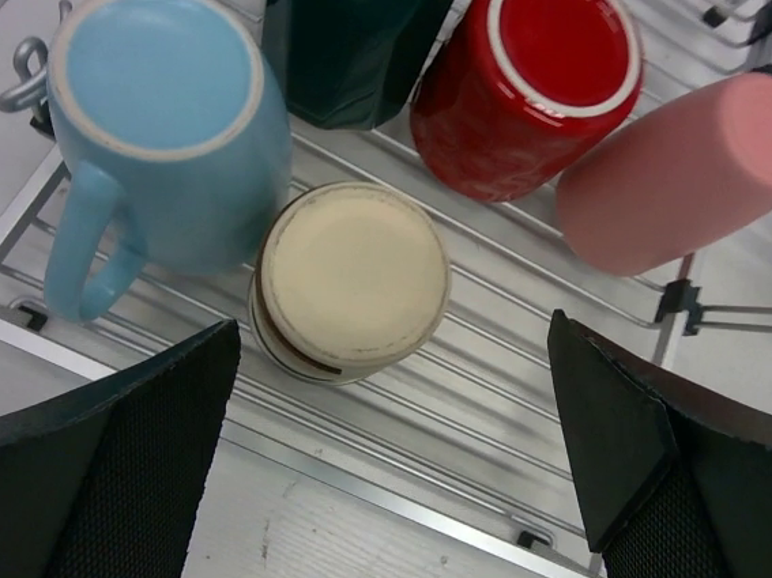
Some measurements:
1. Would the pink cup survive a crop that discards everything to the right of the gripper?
no
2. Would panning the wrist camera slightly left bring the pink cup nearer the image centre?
no
